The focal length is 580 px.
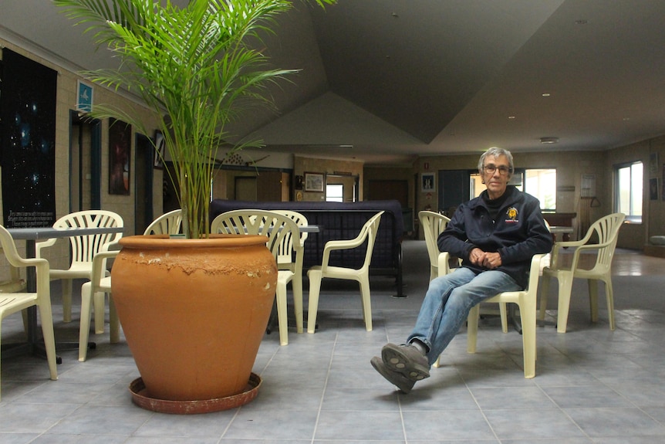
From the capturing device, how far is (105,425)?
203 centimetres

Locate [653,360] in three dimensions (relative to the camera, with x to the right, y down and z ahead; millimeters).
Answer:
(1626, 699, 2961)

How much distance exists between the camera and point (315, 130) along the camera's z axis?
14.1 metres

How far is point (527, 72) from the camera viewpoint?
6.93m

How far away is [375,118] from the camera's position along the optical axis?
1415 centimetres

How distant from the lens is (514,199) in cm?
289

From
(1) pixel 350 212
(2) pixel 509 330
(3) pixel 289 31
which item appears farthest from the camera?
(3) pixel 289 31

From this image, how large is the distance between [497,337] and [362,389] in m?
1.37

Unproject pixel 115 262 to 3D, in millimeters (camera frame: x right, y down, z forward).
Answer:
(-818, 151, 2203)

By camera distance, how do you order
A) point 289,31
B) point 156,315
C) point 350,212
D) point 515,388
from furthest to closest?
point 289,31 → point 350,212 → point 515,388 → point 156,315

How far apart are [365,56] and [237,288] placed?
7.96 meters

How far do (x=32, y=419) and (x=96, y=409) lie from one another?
213 millimetres

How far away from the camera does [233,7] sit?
2.24 meters

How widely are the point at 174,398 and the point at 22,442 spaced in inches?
20.1

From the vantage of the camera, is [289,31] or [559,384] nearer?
[559,384]

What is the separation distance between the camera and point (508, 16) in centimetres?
554

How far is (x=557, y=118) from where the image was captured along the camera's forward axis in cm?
1015

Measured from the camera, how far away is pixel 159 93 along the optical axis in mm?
2299

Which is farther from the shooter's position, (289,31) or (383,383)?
(289,31)

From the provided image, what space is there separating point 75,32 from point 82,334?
13.5 ft

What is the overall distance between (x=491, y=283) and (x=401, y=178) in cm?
1697

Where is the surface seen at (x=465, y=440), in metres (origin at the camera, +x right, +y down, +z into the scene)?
(0.43, 0.71, 1.90)

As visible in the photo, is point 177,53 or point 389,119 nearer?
point 177,53
